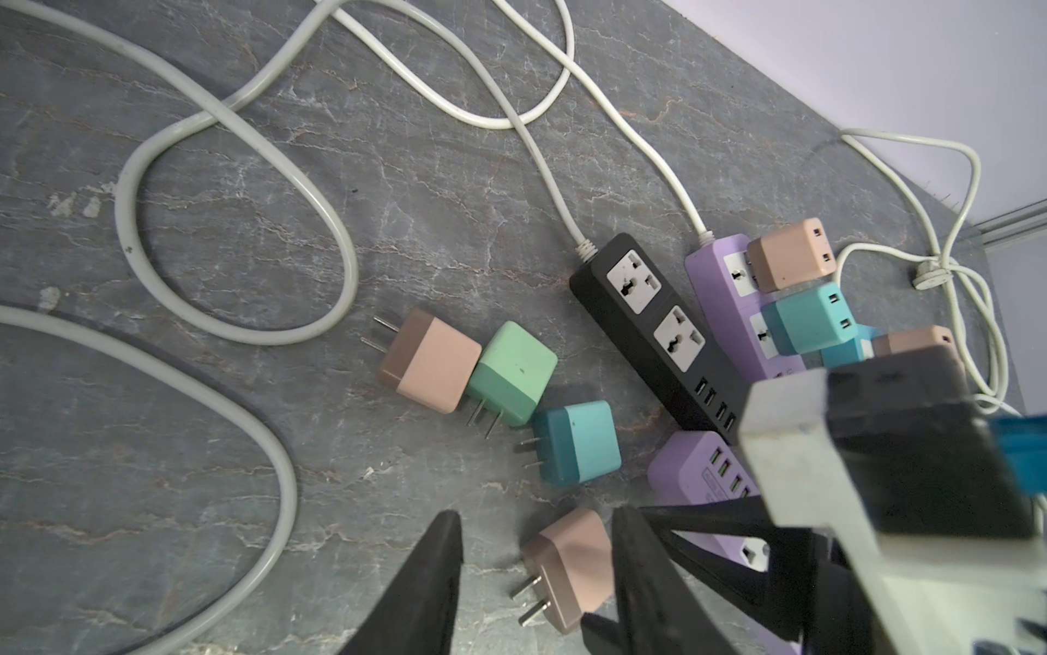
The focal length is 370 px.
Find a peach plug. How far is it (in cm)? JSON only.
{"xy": [789, 255], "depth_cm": 27.3}
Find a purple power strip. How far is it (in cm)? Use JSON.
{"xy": [720, 266], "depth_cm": 29.6}
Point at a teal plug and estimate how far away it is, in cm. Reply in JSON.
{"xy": [810, 317], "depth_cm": 26.7}
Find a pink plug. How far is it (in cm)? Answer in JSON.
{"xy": [571, 561], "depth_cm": 19.9}
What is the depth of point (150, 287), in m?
0.178
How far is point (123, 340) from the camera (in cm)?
17.6
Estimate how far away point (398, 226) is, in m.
0.240
